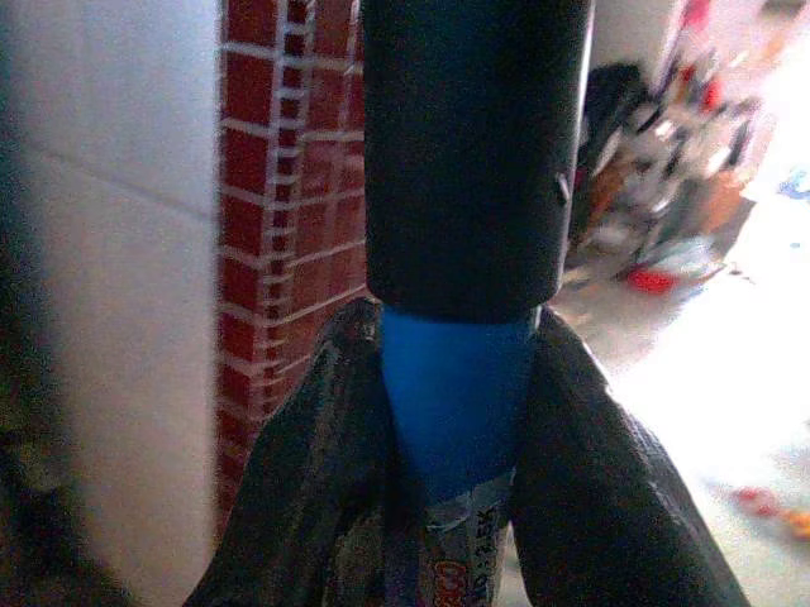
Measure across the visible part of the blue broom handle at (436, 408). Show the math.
Physical size: about 1.7 cm
Endpoints: (389, 404), (519, 416)
Size in the image = sqrt((519 - 389)^2 + (416 - 404)^2) = 131 px
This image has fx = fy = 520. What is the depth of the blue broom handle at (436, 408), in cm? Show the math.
Depth = focal length * physical size / size in the image = 520 * 1.7 / 131 = 6.7 cm
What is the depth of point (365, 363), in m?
0.068
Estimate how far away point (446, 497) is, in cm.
7.0
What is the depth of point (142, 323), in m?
0.511
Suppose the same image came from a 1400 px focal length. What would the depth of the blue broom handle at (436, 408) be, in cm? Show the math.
Depth = focal length * physical size / size in the image = 1400 * 1.7 / 131 = 18.2 cm
